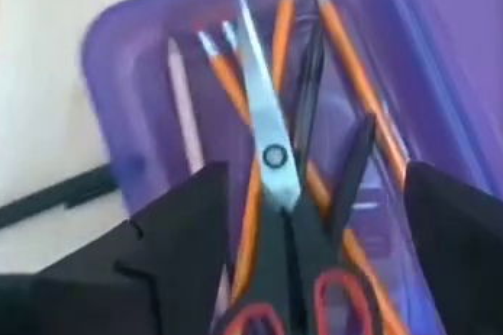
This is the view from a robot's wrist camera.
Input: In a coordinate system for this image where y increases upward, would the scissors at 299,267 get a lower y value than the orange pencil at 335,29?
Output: yes
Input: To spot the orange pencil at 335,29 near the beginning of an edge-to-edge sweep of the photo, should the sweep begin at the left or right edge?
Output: right
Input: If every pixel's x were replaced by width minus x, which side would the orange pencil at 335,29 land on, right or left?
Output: left
